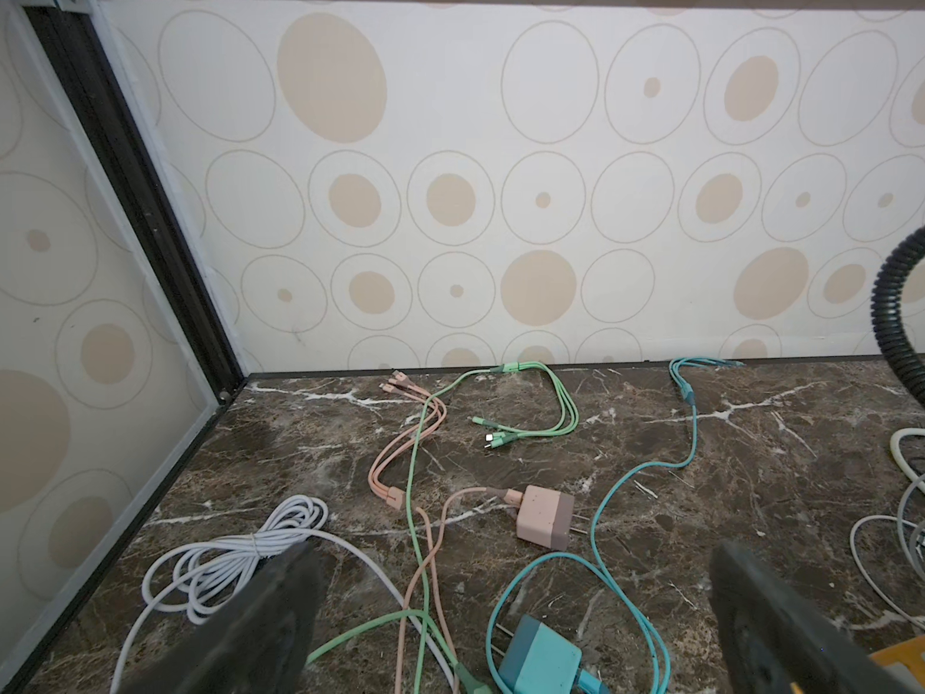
**Question:** Where along the depth axis is the pink charger @ (544, 515), counting from the camera, in meters?
**Answer:** 0.346

**Question:** What's the sideways correction so the jaws line up with the pink charger @ (544, 515), in meters?
**Answer:** 0.029 to the right

